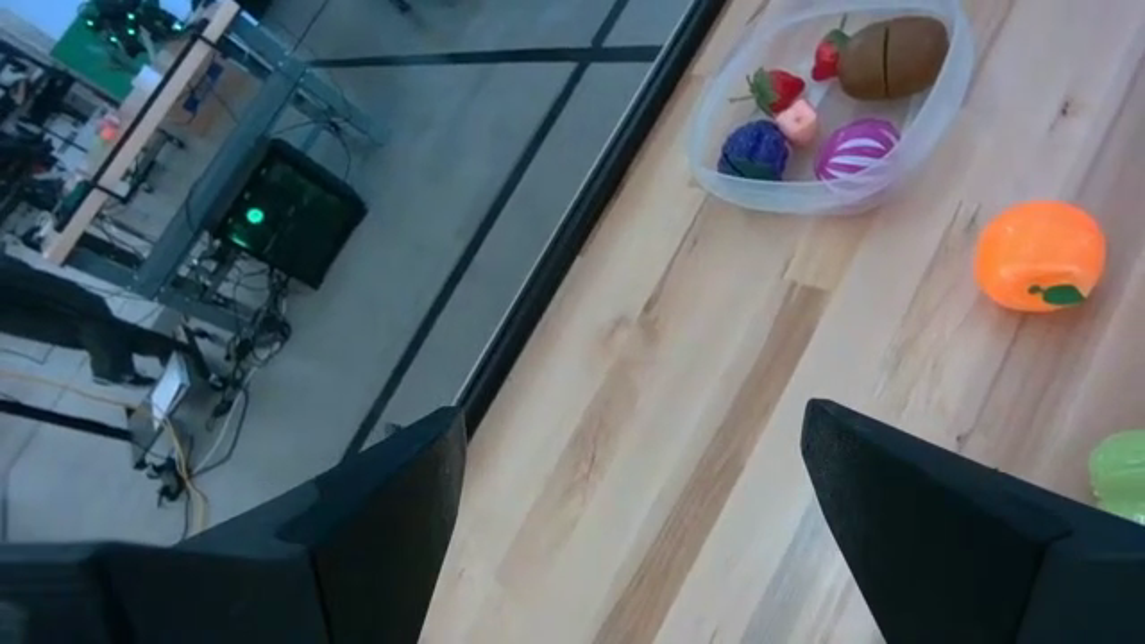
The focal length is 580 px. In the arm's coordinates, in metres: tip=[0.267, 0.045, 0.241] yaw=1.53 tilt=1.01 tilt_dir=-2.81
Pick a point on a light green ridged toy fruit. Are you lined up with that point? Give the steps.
Light green ridged toy fruit: at (1119, 455)
Where the gripper would land if it went straight down: (853, 597)
Offset right in the picture ~ 0.121 m
Offset up in the picture ~ 0.042 m
Picture right, in the arm's axes = (cos(yaw), sin(yaw)) = (cos(1.53), sin(1.53)) = (0.041, 0.999)
Picture up, in the arm's axes = (-sin(yaw), cos(yaw)) = (-0.999, 0.041)
Move = offset right * picture right + offset up * picture up = 0.121 * (0.041, 0.999) + 0.042 * (-0.999, 0.041) = (-0.037, 0.123) m
Goal = tip + move = (0.267, 0.045) + (-0.037, 0.123) = (0.230, 0.168) m
Length of the move = sqrt((-0.037)**2 + 0.123**2) = 0.128 m
Lined up (within 0.02 m)? 0.128 >= 0.02, so no
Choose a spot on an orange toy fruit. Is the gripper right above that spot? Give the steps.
Orange toy fruit: at (1040, 258)
Where the gripper would land if it went straight down: (853, 597)
Offset right in the picture ~ 0.125 m
Offset up in the picture ~ 0.133 m
Picture right, in the arm's axes = (cos(yaw), sin(yaw)) = (cos(1.53), sin(1.53)) = (0.041, 0.999)
Picture up, in the arm's axes = (-sin(yaw), cos(yaw)) = (-0.999, 0.041)
Move = offset right * picture right + offset up * picture up = 0.125 * (0.041, 0.999) + 0.133 * (-0.999, 0.041) = (-0.128, 0.130) m
Goal = tip + move = (0.267, 0.045) + (-0.128, 0.130) = (0.139, 0.175) m
Length of the move = sqrt((-0.128)**2 + 0.130**2) = 0.182 m
Lined up (within 0.02 m)? 0.182 >= 0.02, so no
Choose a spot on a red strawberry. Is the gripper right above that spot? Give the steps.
Red strawberry: at (777, 86)
Where the gripper would land if it went straight down: (853, 597)
Offset right in the picture ~ 0.035 m (measured in the arm's xy plane; from this camera angle, the point appears left of the landing spot)
Offset up in the picture ~ 0.344 m
Picture right, in the arm's axes = (cos(yaw), sin(yaw)) = (cos(1.53), sin(1.53)) = (0.041, 0.999)
Picture up, in the arm's axes = (-sin(yaw), cos(yaw)) = (-0.999, 0.041)
Move = offset right * picture right + offset up * picture up = 0.035 * (0.041, 0.999) + 0.344 * (-0.999, 0.041) = (-0.342, 0.049) m
Goal = tip + move = (0.267, 0.045) + (-0.342, 0.049) = (-0.075, 0.094) m
Length of the move = sqrt((-0.342)**2 + 0.049**2) = 0.345 m
Lined up (within 0.02 m)? 0.345 >= 0.02, so no
